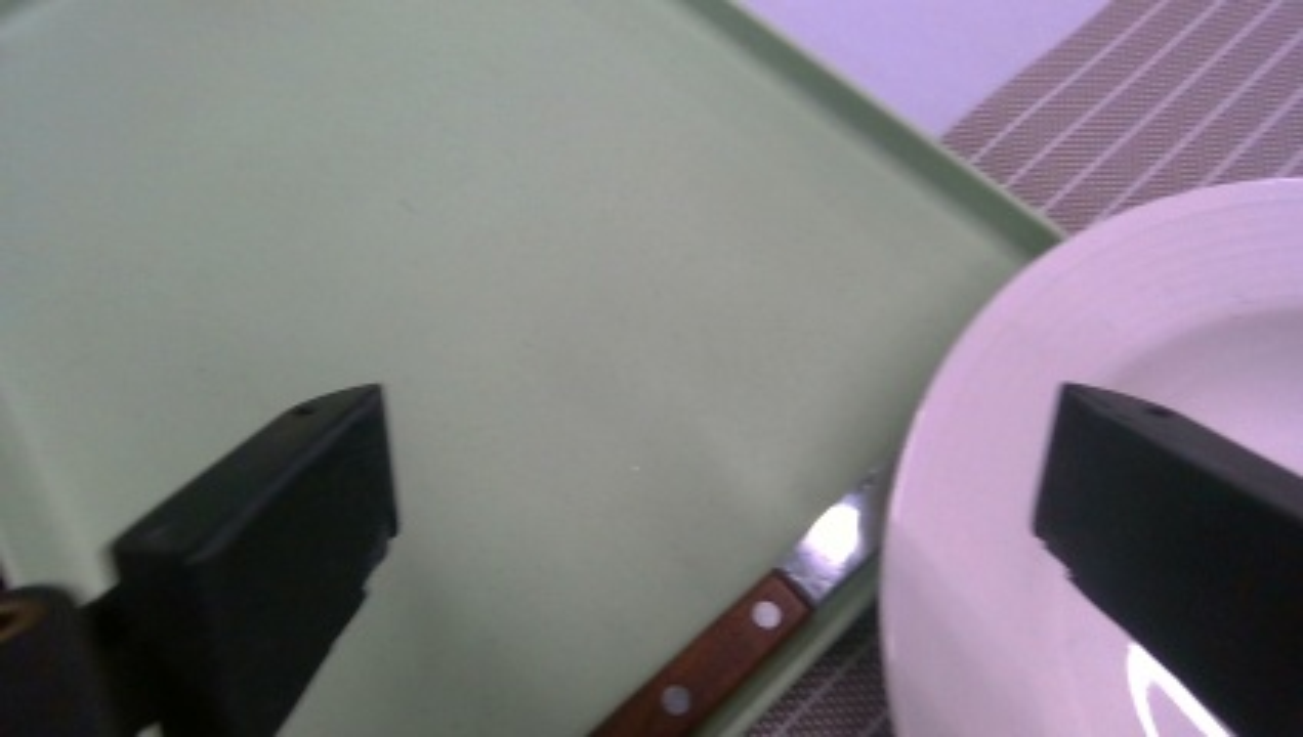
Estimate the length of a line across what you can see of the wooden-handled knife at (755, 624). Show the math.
Physical size ≈ 1.3 cm
Opposite edges: (736, 603), (776, 646)
Apparent size = √((776 - 736)² + (646 - 603)²) = 59 px
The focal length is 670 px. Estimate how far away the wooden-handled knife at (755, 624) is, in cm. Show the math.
Depth = focal length × physical size / apparent size = 670 × 1.3 / 59 = 14.8 cm
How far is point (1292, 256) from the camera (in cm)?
15.6
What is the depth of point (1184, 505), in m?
0.071
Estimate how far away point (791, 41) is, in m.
0.223
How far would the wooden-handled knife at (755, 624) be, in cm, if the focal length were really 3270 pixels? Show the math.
Depth = focal length × physical size / apparent size = 3270 × 1.3 / 59 = 72.1 cm
